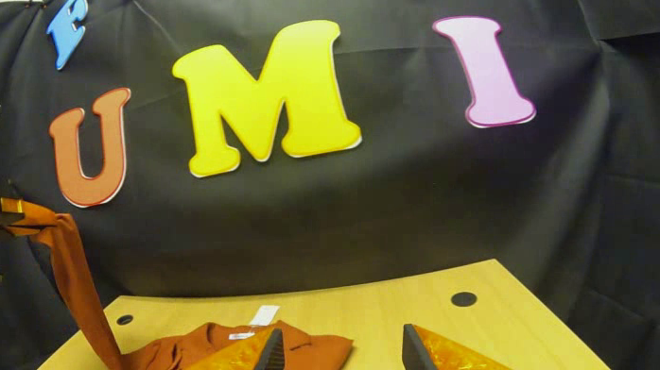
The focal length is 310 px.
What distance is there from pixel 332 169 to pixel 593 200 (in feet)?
2.400

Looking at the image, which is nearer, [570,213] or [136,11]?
[136,11]

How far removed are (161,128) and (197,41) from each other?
9.43 inches

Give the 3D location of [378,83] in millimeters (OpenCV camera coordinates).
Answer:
(95, -233, 574)

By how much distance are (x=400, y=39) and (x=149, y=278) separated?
90.8cm

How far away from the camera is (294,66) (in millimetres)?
565

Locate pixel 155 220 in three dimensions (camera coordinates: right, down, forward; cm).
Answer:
(-40.7, 8.6, 61.9)

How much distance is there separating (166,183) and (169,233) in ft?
0.437

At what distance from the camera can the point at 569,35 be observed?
20.97 inches

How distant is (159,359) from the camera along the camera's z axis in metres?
0.442

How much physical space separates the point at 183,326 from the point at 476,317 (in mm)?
637

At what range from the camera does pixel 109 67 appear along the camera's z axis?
562mm

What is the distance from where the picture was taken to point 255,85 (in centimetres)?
57.1

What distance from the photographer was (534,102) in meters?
0.572

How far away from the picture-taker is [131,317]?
0.614 metres

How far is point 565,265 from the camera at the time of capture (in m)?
0.655

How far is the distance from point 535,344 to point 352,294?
420 mm

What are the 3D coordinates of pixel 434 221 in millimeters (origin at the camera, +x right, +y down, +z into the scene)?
(230, 89, 635)

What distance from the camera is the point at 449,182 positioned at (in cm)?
60.9

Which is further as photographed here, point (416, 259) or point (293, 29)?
point (416, 259)
